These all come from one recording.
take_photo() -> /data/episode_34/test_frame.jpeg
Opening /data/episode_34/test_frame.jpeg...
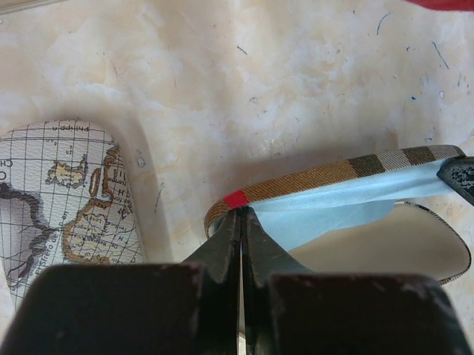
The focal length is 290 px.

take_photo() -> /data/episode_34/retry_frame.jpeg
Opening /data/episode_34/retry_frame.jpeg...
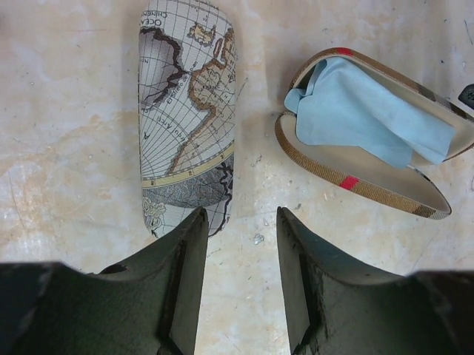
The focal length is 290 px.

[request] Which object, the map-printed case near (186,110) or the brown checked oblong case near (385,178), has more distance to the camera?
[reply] My answer is the brown checked oblong case.
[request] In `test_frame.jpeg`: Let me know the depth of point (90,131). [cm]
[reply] Roughly 13.8 centimetres from the viewpoint.
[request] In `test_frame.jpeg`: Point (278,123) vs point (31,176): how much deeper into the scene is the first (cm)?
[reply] Point (278,123) is farther by 6.2 centimetres.
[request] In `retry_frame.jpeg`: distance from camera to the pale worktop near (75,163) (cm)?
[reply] I'd estimate 19.6 centimetres.
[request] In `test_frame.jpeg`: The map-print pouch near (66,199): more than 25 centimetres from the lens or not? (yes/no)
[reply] No
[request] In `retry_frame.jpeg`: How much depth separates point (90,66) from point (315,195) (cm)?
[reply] 5.7 centimetres.
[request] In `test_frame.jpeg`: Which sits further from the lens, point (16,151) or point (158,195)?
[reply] Point (158,195) is further away.
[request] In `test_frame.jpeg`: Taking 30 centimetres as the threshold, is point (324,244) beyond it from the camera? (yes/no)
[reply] No
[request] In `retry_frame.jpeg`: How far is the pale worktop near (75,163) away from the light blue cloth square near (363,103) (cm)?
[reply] I get 21.2 centimetres.
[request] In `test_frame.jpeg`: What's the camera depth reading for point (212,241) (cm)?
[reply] Point (212,241) sits about 9.9 centimetres away.
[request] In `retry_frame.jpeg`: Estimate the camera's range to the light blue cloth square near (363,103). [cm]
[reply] I'd say 21.7 centimetres.
